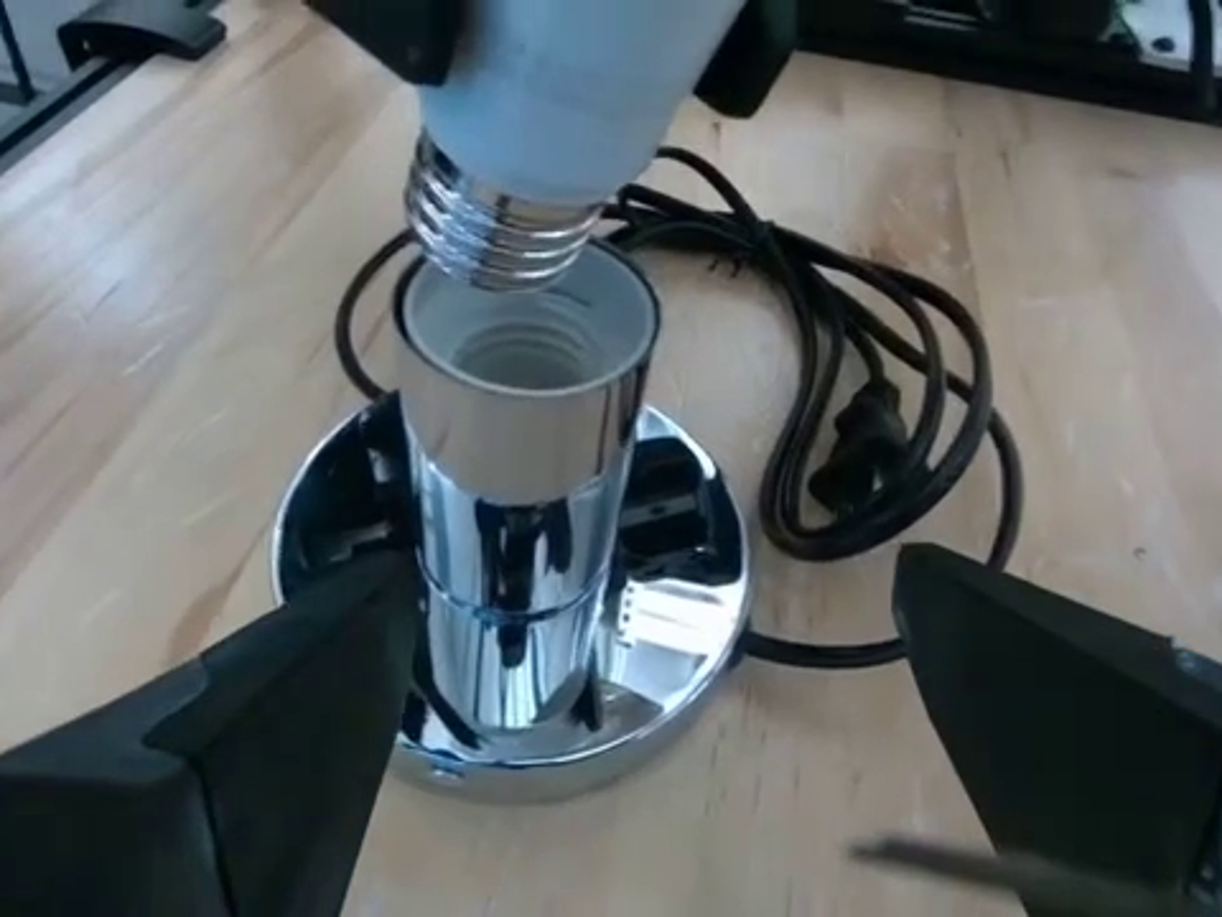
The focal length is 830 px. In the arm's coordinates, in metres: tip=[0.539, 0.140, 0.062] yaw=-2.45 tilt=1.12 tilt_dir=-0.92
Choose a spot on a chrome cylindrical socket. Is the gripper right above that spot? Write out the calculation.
Chrome cylindrical socket: pixel (525, 360)
Going straight down, the gripper lands at: (622, 770)
Offset right in the picture ≈ -0.020 m
Offset up in the picture ≈ 0.026 m
Picture right, in the arm's axes = (cos(yaw), sin(yaw)) = (cos(-2.45), sin(-2.45)) = (-0.770, -0.638)
Picture up, in the arm's axes = (-sin(yaw), cos(yaw)) = (0.638, -0.770)
Move = offset right × picture right + offset up × picture up = -0.020 × (-0.770, -0.638) + 0.026 × (0.638, -0.770) = (0.032, -0.007) m
New position = tip + move = (0.539, 0.140) + (0.032, -0.007) = (0.571, 0.133) m
Length of the move = √(0.032² + (-0.007)²) = 0.033 m
Lined up (within 0.02 m)? 0.033 ≥ 0.02, so no
